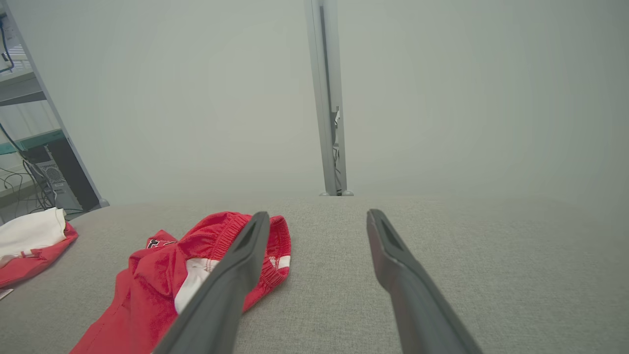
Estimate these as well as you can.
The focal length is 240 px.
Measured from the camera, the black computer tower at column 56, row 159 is 138.2cm away.
